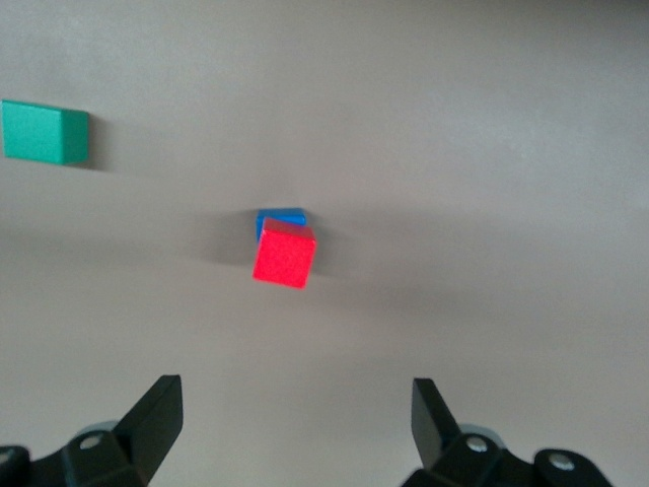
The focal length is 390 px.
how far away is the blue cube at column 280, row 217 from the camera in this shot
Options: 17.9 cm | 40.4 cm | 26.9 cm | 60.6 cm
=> 40.4 cm
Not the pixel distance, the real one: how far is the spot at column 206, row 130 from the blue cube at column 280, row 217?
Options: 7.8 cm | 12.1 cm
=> 12.1 cm
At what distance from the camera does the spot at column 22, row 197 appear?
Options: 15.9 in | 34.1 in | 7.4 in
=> 15.9 in
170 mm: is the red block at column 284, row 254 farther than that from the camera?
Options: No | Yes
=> Yes
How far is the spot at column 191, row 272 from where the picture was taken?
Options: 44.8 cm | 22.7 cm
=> 44.8 cm
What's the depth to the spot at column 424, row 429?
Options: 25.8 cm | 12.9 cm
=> 12.9 cm
